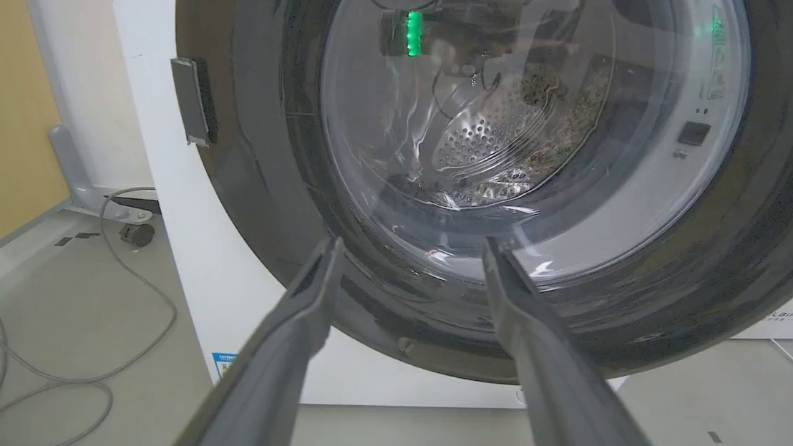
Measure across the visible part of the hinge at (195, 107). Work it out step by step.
True size ≈ 6.1 cm
Endpoints: (187, 58), (203, 147)
Apparent size = √((203 - 187)² + (147 - 58)²) = 90 px
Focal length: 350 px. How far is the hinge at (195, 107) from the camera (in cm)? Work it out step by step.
Depth = focal length × true size / apparent size = 350 × 6.1 / 90 = 23.7 cm
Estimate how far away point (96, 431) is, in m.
0.475
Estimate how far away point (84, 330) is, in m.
0.613
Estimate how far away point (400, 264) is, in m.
0.357
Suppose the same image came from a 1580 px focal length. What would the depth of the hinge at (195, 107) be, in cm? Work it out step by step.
Depth = focal length × true size / apparent size = 1580 × 6.1 / 90 = 107.1 cm
